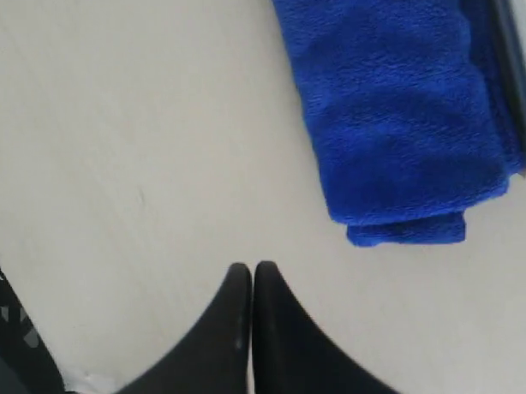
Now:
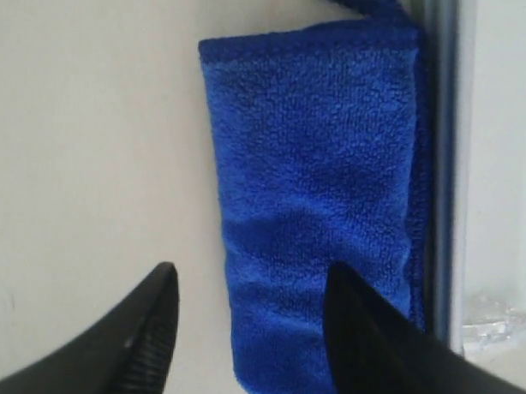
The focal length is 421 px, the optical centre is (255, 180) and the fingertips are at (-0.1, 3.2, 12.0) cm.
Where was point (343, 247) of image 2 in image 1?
[398, 36]
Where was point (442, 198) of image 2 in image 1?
out of view
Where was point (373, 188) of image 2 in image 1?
out of view
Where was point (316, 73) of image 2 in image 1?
out of view
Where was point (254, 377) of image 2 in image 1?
[345, 203]
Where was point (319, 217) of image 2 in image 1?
[369, 11]
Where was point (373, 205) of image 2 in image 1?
out of view
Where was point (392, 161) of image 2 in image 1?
out of view
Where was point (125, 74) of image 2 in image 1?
out of view
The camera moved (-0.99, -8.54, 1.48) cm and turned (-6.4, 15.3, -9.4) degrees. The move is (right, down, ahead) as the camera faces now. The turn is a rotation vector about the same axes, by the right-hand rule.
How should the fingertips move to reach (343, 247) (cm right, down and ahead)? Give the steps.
Same point in image 1: (398, 36)
Lens distortion: small
Corrected for the turn = (398, 36) rotated by (6.4, -15.3, 9.4) degrees = (309, 8)
Disparity in y = 8 - 247 = -239 px
Pixels from centre = 8 - 180 = -172 px
Depth = (focal length · move down - pixels from centre · move ahead) / disparity = (421 · (-8.54) - (-172) · 1.48) / (-239) = (-3595.34 - (-254.56)) / (-239) = -3340.78 / (-239) = 14.0 cm
Right of the camera = (x - centre x) · depth / focal length = (343 - 255) · 14.0 / 421 = 2.9 cm
Down from the camera = (y - centre y) · depth / focal length = (247 - 180) · 14.0 / 421 = 2.2 cm
From the fingertips = (right, down, depth) - fingertips = (2.9, 2.2, 14.0) - (-0.1, 3.2, 12.0) = (3.0, -1.0, 2.0) cm
If I closed now, would that point be between the fingertips? no
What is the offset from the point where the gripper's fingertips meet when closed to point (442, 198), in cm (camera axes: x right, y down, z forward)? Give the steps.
Same point in image 1: out of view, so can't triangulate
Depth ≈ 15.9 cm
Right of the camera = (x - centre x) · depth / focal length = (442 - 255) · 15.9 / 421 = 7.1 cm
Down from the camera = (y - centre y) · depth / focal length = (198 - 180) · 15.9 / 421 = 0.7 cm
From the fingertips = (right, down, depth) - fingertips = (7.1, 0.7, 15.9) - (-0.1, 3.2, 12.0) = (7.2, -2.5, 3.9) cm
If I closed now, would that point be between the fingertips? no
